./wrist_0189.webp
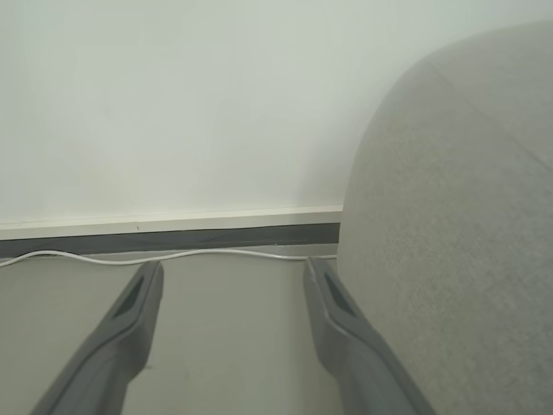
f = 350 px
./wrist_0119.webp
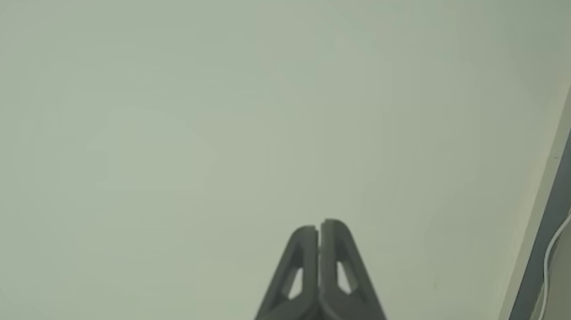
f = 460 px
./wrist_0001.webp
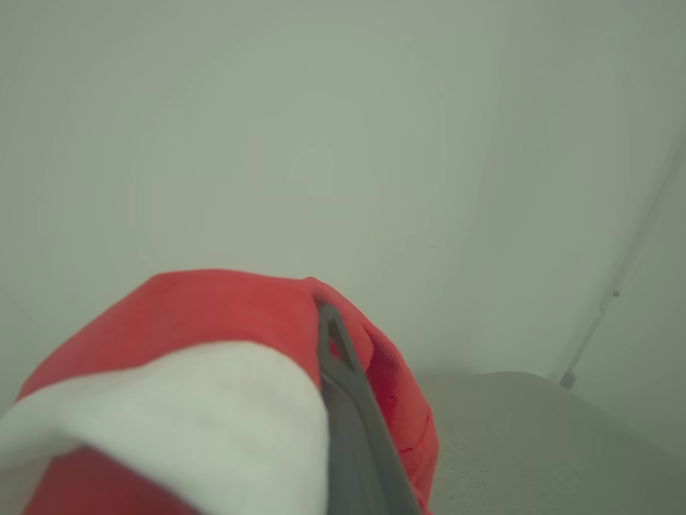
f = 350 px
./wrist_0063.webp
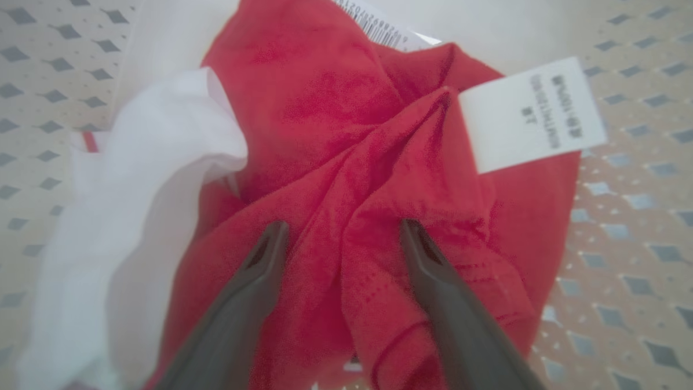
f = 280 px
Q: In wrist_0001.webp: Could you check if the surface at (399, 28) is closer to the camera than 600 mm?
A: Yes
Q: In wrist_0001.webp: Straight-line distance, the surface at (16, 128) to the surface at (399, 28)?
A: The distance from the surface at (16, 128) to the surface at (399, 28) is 461 mm.
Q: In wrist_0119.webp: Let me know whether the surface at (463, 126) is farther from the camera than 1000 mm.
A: No
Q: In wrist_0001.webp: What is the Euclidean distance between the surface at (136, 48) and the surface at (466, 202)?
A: The distance separating the surface at (136, 48) and the surface at (466, 202) is roughly 511 mm.
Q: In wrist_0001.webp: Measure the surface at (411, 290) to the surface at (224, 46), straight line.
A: The actual distance between the surface at (411, 290) and the surface at (224, 46) is close to 463 mm.
